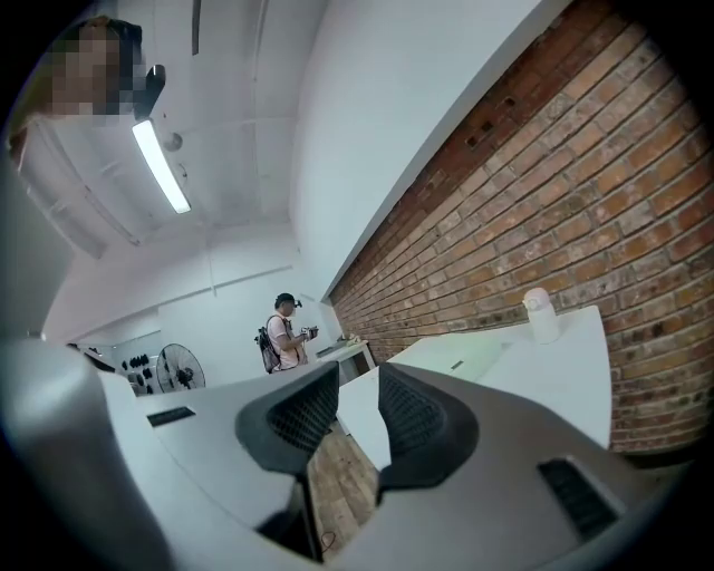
**Quick sanity check: pixel <242, 177> more than 1m out from the camera?**
yes

**Camera-wise, pixel <414, 409> or pixel <428, 282>, which is closer?**
pixel <414, 409>

**Determine whether pixel <386, 177> or pixel <348, 329> is closer to the camera.**
pixel <386, 177>

**How far do you reckon pixel <285, 168> is from pixel <386, 177>? (in metres)**
2.061

**Taking 1.1m as the threshold, is pixel <285, 168> beyond it from the camera?**
yes

